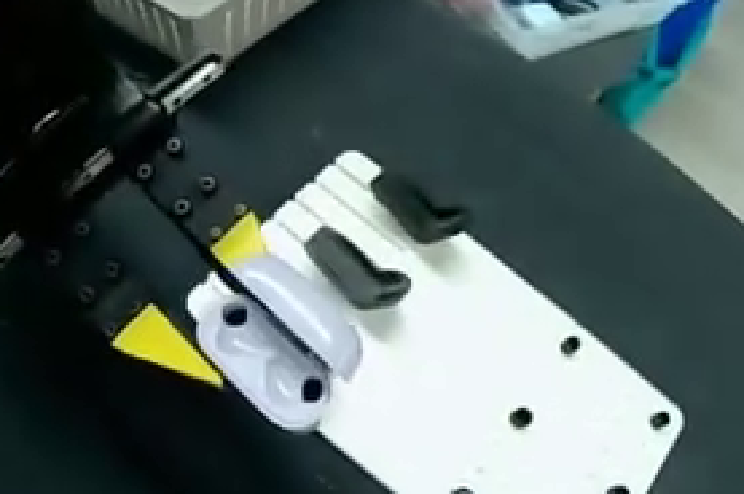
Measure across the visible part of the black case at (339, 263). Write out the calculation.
True size ≈ 6.7 cm
Edge pixels: (305, 242), (400, 303)
Apparent size = √((400 - 305)² + (303 - 242)²) = 113 px
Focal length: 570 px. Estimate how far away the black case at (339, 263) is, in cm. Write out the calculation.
Depth = focal length · true size / apparent size = 570 · 6.7 / 113 = 33.8 cm
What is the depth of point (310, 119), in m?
0.400
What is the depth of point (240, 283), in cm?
16.5
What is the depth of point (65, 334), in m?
0.308
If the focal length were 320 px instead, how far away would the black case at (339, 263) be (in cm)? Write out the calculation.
Depth = focal length · true size / apparent size = 320 · 6.7 / 113 = 19.0 cm
